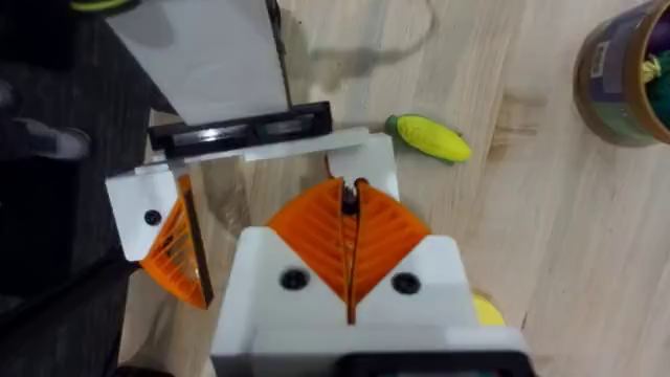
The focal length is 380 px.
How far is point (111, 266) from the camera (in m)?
0.345
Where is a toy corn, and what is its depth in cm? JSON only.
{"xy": [431, 137], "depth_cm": 38.0}
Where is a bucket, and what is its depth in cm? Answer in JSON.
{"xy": [628, 78], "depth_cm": 32.5}
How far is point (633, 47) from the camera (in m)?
0.322
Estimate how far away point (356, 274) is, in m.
0.144
